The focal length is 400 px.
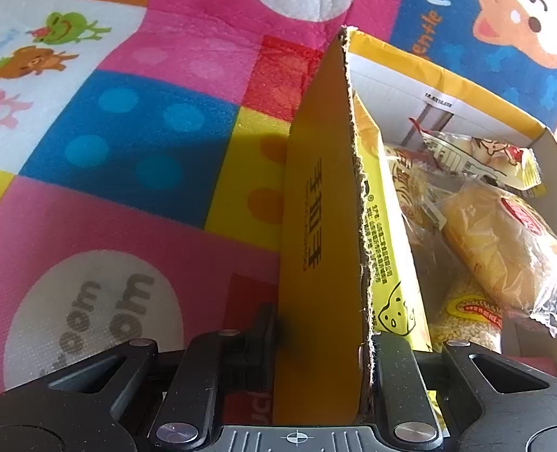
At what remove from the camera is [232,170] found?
0.684 ft

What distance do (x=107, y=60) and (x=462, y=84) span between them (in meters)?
0.225

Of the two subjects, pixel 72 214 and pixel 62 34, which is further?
pixel 62 34

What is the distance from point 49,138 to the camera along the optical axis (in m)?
0.186

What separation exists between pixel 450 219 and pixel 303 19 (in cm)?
21.6

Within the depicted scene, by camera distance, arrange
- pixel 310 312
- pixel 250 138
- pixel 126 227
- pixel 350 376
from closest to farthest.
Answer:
pixel 350 376
pixel 310 312
pixel 126 227
pixel 250 138

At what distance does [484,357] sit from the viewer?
0.264ft

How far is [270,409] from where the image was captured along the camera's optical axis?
0.145m

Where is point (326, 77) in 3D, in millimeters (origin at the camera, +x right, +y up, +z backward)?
(20, 64, -165)

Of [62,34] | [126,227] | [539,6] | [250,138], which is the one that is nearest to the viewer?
[126,227]

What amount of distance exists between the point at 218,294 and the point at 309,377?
2.73 inches

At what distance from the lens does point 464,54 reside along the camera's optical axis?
30.5 centimetres

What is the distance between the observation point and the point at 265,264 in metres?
0.182

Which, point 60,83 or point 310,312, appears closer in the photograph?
point 310,312

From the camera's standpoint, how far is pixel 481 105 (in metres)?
0.211

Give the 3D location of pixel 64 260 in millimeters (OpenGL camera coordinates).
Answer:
(-90, -15, -152)

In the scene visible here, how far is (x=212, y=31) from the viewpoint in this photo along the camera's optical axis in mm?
286

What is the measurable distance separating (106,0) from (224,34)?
0.106m

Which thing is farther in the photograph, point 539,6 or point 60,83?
point 539,6

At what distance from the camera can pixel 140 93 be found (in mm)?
223

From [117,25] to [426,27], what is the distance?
25.4 cm

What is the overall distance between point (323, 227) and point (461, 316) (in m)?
0.070

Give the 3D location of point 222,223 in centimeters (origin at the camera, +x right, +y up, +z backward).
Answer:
(-2.6, 0.1, -18.8)
